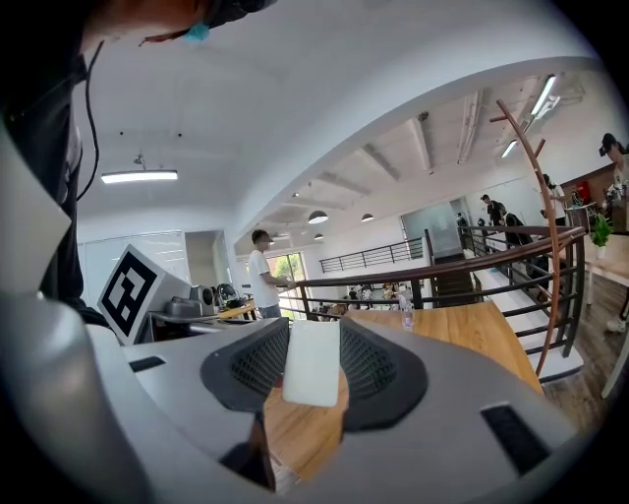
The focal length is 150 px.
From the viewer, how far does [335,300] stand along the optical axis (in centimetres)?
143.5

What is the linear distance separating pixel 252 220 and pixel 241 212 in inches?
22.93

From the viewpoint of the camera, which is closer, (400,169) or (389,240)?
(400,169)

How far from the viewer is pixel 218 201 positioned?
2.98m

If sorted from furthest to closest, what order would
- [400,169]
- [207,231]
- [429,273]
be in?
[400,169] > [207,231] > [429,273]

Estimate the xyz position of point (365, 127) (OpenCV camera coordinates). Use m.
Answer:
(0.375, -0.924, 0.923)

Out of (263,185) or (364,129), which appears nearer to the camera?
(364,129)

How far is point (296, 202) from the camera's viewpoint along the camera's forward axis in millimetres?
4997

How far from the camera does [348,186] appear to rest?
504.3 cm

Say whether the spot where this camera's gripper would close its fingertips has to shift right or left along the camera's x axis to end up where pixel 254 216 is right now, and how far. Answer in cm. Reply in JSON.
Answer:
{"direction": "left", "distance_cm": 101.4}

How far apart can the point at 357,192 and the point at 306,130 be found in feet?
14.99

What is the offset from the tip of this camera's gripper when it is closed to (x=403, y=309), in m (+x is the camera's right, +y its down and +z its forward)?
(0.458, 0.262, 0.566)

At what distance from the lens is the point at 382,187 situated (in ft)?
19.04

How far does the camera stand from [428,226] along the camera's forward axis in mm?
5296

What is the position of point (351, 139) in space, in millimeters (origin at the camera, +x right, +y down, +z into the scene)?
(290, -896, 1046)

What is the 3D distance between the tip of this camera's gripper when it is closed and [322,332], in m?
0.02

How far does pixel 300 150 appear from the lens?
1435 millimetres

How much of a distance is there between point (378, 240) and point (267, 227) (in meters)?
4.82

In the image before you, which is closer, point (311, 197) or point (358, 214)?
point (311, 197)

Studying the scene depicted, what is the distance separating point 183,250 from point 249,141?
2.45 m

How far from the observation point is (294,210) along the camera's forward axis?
5949 millimetres

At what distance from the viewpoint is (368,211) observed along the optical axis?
6.37 meters

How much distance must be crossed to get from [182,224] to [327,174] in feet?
13.34

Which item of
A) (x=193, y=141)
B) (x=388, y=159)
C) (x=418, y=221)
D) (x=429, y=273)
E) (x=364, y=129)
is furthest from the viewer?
(x=418, y=221)

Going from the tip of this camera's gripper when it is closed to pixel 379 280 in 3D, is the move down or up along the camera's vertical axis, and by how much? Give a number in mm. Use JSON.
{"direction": "down", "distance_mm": 192}

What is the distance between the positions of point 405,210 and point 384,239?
4.965ft

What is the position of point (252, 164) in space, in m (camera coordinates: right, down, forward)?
(-1.123, -1.469, 2.301)
